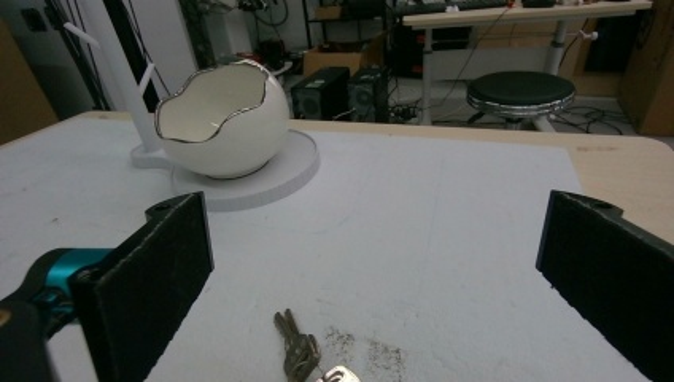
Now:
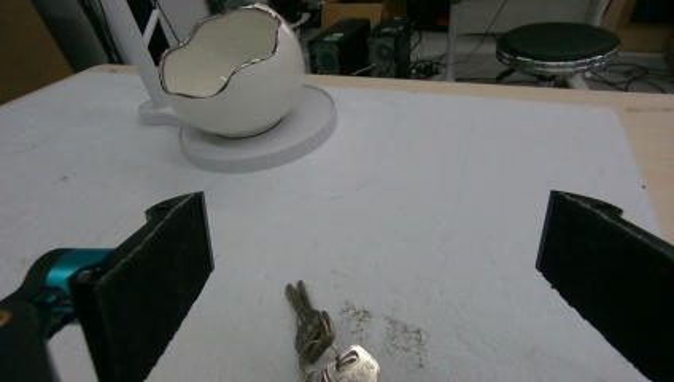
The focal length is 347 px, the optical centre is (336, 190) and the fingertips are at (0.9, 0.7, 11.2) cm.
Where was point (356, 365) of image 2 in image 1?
out of view
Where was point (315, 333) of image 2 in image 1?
[302, 355]
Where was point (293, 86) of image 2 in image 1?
[279, 132]
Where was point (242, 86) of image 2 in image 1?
[233, 132]
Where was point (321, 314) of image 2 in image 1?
[308, 337]
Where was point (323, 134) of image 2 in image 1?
[307, 174]
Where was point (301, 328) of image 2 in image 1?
[289, 352]
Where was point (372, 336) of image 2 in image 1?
[356, 357]
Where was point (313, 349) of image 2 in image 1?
[301, 370]
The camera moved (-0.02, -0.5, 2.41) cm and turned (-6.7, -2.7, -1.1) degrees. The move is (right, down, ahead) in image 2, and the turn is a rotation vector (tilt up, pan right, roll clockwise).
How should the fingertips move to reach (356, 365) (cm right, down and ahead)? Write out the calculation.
In image 1: out of view, so can't triangulate
Estimated depth ≈ 16.8 cm
Right of the camera = (x − centre x) × depth / focal length = (356 − 336) × 16.8 / 347 = 1.0 cm
Down from the camera = (y − centre y) × depth / focal length = (365 − 190) × 16.8 / 347 = 8.5 cm
From the fingertips = (right, down, depth) − fingertips = (1.0, 8.5, 16.8) − (0.9, 0.7, 11.2) = (0.1, 7.8, 5.6) cm
Would the fingertips close on that exact spot? no
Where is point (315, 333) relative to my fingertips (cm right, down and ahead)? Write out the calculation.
In image 1: (302, 355)
Lens distortion: small
With the camera's turn undone = (302, 355) rotated by (6.7, 2.7, 1.1) degrees = (317, 307)
Disparity in y = 307 − 333 = -26 px
Pixels from centre = 307 − 190 = 117 px
Depth = (focal length × move down − pixels from centre × move ahead) / disparity = (347 × (-0.5) − 117 × 2.41) / (-26) = (-173.5 − 281.97) / (-26) = -455.47 / (-26) = 17.5 cm
Right of the camera = (x − centre x) × depth / focal length = (315 − 336) × 17.5 / 347 = -1.1 cm
Down from the camera = (y − centre y) × depth / focal length = (333 − 190) × 17.5 / 347 = 7.2 cm
From the fingertips = (right, down, depth) − fingertips = (-1.1, 7.2, 17.5) − (0.9, 0.7, 11.2) = (-2.0, 6.5, 6.3) cm
Would the fingertips close on that exact spot? no
